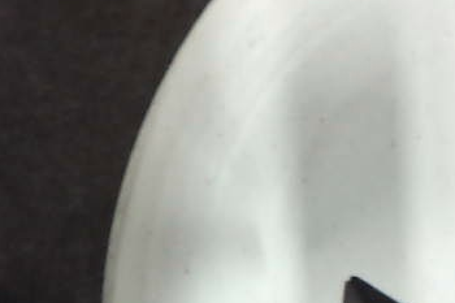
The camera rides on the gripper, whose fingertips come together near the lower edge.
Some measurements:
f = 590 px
<question>sideways + vertical offset from gripper axis to the white plate at <363, 115>
A: 4.5 cm to the left, 3.0 cm up
B: 4.5 cm to the right, 3.0 cm up
C: 4.5 cm to the right, 3.0 cm down
D: 4.5 cm to the left, 3.0 cm down</question>
<answer>B</answer>
<question>How far forward is the white plate at <363, 115>, measured from the fingertips along where the gripper points?
A: 5.6 cm
B: 3.2 cm</question>
<answer>B</answer>
